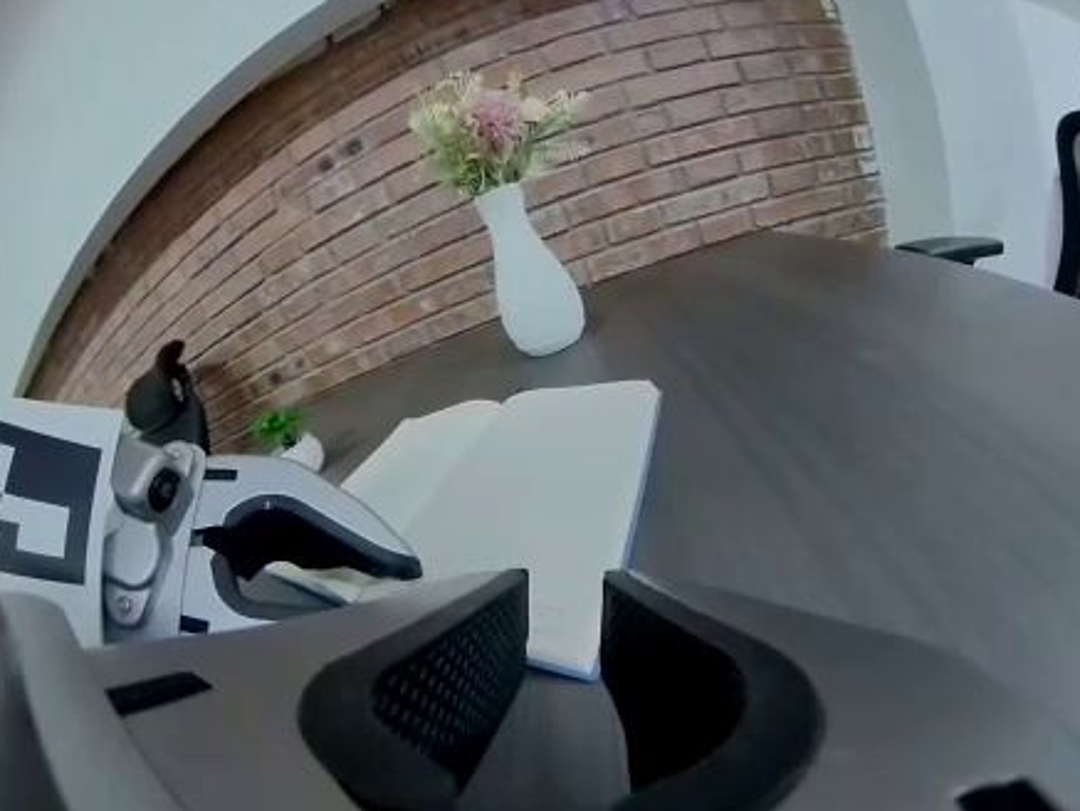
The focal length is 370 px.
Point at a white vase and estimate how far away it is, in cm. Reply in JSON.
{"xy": [537, 297], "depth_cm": 43.4}
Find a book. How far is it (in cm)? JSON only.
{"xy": [532, 480], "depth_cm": 24.0}
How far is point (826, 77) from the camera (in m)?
0.570
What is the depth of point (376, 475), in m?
0.329
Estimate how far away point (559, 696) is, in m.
0.122
